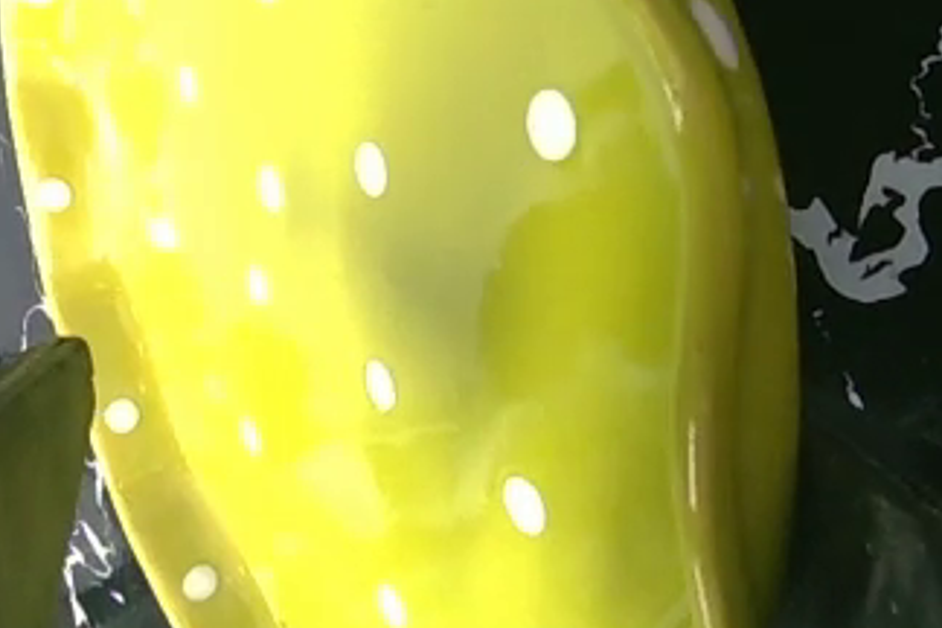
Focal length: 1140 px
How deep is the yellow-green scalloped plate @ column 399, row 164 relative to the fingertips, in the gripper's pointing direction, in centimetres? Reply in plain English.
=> Ignoring sideways offset, the yellow-green scalloped plate @ column 399, row 164 is ahead of the fingertips along the gripper's pointing direction by 2.3 centimetres.
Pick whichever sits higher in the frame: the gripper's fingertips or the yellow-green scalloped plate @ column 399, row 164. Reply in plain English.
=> The yellow-green scalloped plate @ column 399, row 164 is higher in the frame.
